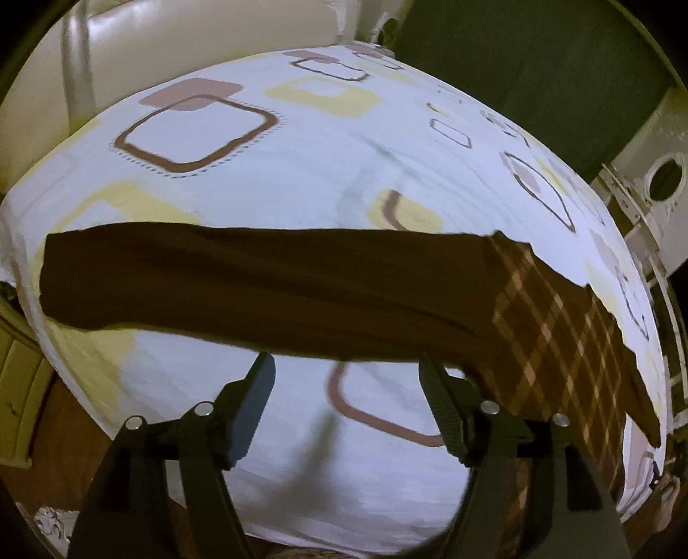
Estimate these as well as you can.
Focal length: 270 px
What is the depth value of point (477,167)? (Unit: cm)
41.4 centimeters.

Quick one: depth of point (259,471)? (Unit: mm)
124 millimeters.

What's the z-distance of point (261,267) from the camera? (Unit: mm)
190 millimeters.

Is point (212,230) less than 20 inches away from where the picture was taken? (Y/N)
Y.

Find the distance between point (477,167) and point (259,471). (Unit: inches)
21.1 inches.

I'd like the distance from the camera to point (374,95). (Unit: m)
0.499 meters.

